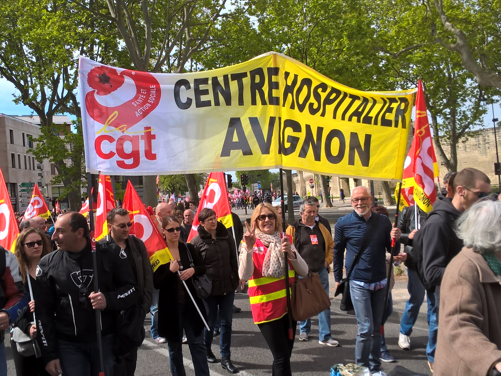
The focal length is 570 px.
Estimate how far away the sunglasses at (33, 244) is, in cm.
440.0
